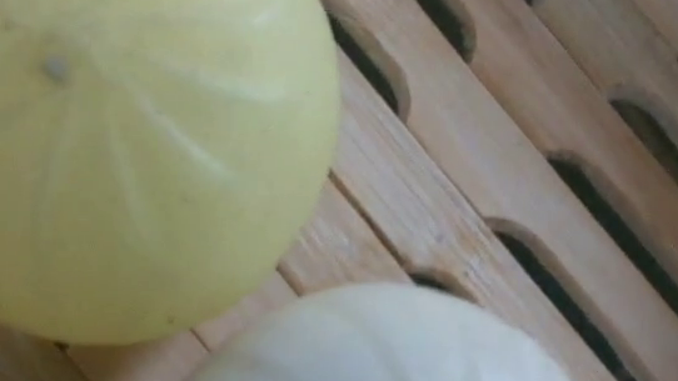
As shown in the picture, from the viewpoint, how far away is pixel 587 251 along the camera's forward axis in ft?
0.528

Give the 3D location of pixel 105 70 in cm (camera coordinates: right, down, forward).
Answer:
(-2.4, -1.2, 11.7)

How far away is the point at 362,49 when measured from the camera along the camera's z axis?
0.164 metres

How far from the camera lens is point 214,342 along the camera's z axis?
145mm

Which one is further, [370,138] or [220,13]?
[370,138]

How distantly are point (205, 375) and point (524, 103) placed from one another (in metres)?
0.070

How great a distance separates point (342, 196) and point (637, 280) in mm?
45

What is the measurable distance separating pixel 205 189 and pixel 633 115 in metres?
0.077

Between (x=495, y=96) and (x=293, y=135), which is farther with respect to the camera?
(x=495, y=96)

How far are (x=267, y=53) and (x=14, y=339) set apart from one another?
49 millimetres

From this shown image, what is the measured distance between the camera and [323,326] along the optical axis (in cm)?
11.8

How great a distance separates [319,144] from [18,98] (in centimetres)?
3.4

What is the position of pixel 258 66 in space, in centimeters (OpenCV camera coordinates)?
(-0.9, -1.3, 12.4)

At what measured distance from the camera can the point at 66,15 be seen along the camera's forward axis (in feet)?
0.383

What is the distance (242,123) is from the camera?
0.404 feet

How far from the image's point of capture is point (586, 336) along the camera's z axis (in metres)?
0.160

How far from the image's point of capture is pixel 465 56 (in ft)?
0.551

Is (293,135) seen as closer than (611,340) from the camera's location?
Yes

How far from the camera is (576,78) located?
0.554 feet

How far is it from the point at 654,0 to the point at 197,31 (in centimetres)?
8.5

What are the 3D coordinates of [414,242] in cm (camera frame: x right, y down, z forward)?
(1.0, 0.7, 15.5)
